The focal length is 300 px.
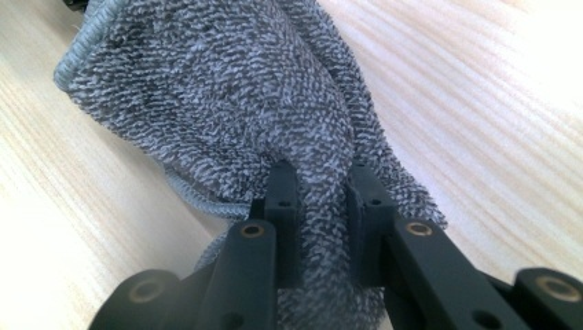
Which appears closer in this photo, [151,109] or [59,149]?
[151,109]

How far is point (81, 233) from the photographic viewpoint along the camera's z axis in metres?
0.12

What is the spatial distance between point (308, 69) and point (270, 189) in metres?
0.04

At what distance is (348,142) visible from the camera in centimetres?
9.2

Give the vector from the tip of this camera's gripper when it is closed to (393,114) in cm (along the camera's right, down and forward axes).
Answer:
(3.7, -2.9, 2.1)

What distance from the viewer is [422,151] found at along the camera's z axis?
129 mm

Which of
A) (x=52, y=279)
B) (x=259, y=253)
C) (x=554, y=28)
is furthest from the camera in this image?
(x=554, y=28)

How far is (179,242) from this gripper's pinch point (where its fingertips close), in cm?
6.0

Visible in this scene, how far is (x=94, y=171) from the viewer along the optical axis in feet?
0.42

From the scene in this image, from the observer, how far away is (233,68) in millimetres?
92

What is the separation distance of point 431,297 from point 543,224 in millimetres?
107

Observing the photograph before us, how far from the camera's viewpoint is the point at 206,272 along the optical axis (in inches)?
2.58

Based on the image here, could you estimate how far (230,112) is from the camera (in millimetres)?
94

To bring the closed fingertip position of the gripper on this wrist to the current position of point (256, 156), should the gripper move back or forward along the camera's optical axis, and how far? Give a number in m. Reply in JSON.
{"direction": "back", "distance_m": 0.018}

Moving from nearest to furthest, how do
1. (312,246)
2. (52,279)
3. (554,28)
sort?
(312,246)
(52,279)
(554,28)

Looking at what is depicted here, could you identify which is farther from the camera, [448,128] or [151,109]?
[448,128]

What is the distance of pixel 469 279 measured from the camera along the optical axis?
5.3 cm

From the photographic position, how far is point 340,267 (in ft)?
0.26

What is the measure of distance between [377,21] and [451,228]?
0.332ft

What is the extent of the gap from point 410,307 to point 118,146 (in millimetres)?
128

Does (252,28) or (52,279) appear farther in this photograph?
(52,279)

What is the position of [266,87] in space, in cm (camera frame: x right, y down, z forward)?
(-0.8, -2.4, 9.2)

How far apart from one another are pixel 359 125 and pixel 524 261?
90 millimetres

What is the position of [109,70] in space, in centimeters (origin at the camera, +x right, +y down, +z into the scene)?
(-5.4, -2.8, 8.9)

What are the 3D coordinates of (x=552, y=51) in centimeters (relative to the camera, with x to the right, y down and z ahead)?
(12.3, -5.3, 14.0)

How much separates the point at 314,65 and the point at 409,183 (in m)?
0.05

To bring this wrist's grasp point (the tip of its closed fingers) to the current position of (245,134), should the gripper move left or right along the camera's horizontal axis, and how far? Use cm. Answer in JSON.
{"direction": "left", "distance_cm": 2.3}
